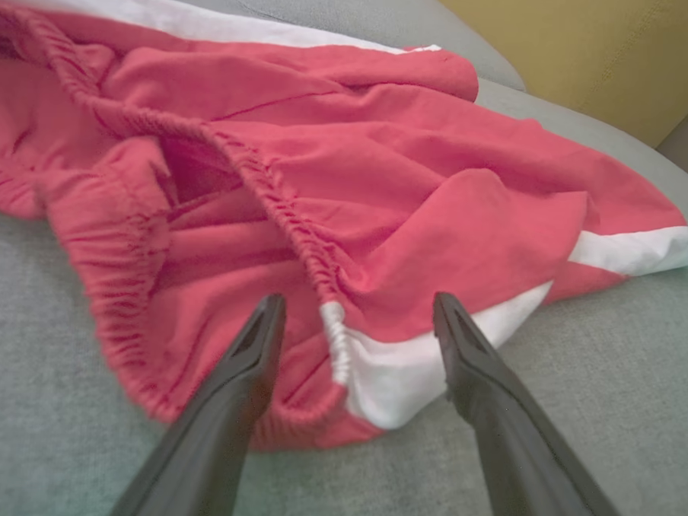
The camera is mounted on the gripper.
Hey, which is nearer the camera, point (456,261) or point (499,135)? Point (456,261)
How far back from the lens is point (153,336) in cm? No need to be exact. 10 centimetres
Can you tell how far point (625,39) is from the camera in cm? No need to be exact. 59 centimetres
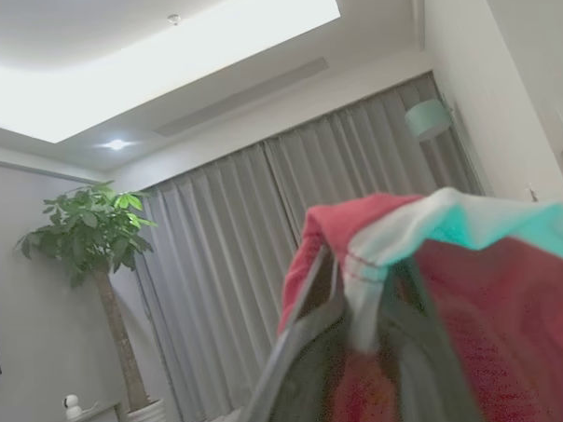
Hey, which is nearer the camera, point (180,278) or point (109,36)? Point (109,36)
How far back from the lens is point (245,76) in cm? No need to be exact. 355 centimetres
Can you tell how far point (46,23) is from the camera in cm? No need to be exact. 272 centimetres
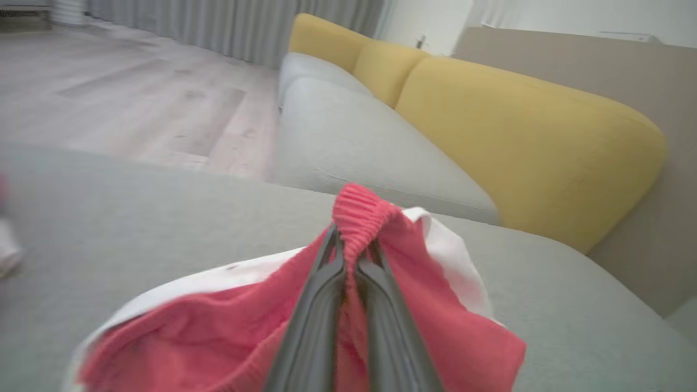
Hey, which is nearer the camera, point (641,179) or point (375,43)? Point (641,179)
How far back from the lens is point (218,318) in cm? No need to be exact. 15 centimetres
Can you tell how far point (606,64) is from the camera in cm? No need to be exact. 82 centimetres
